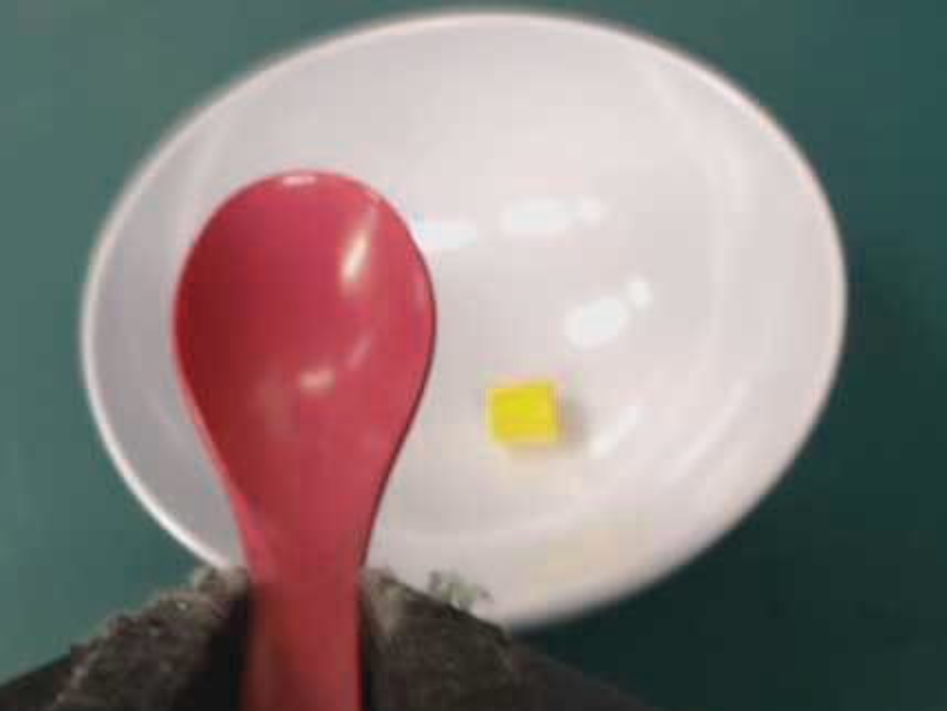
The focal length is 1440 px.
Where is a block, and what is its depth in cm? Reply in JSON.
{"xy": [519, 409], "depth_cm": 33.8}
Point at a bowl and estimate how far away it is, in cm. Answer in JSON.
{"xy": [687, 266], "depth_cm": 33.2}
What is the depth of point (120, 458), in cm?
28.6
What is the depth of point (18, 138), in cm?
43.0
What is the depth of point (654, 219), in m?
0.339
